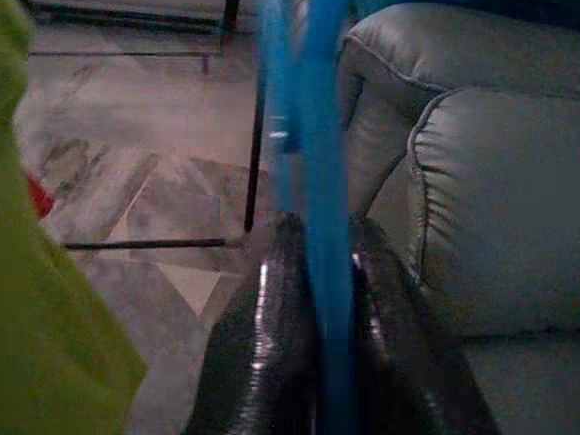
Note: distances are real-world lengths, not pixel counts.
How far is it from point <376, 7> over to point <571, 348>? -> 0.463 m
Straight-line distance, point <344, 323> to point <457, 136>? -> 0.348 m
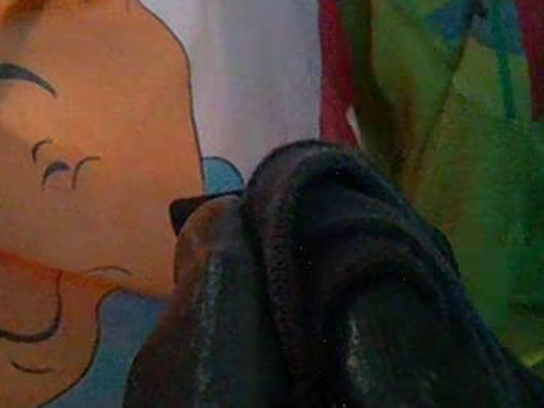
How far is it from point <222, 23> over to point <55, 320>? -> 0.124 m
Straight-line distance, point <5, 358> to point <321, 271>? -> 0.127 m
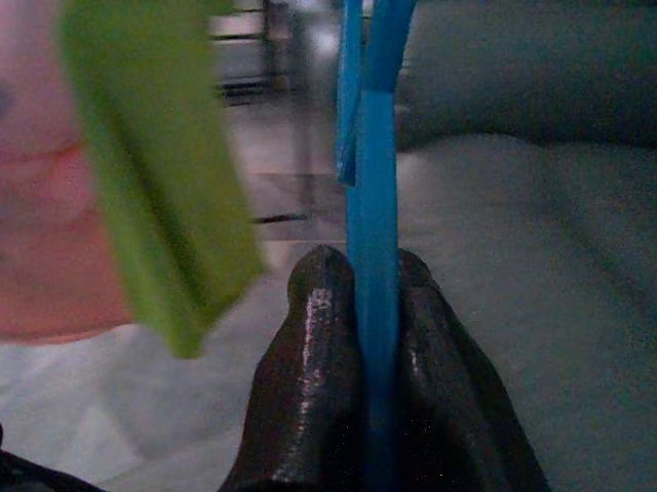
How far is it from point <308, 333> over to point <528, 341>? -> 0.374 m
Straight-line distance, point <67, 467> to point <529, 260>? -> 0.765 m
